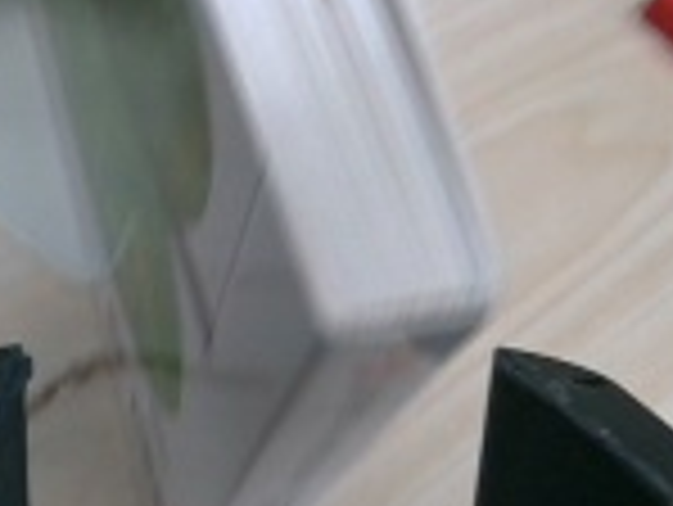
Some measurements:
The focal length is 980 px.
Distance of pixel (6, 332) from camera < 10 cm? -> no
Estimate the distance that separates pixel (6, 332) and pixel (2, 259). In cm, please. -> 1.8 cm
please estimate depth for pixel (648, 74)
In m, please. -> 0.285 m
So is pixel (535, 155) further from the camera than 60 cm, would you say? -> no
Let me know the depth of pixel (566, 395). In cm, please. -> 9.3 cm
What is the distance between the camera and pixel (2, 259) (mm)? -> 209 mm
